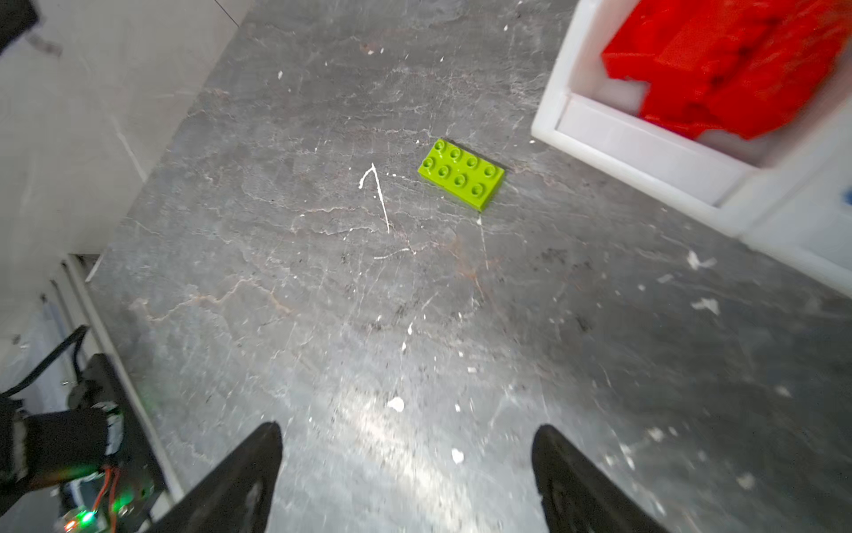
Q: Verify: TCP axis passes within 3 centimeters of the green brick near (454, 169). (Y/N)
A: N.
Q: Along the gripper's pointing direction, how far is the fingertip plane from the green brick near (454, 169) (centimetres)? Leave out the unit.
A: 18.0
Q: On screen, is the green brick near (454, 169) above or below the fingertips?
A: Above.
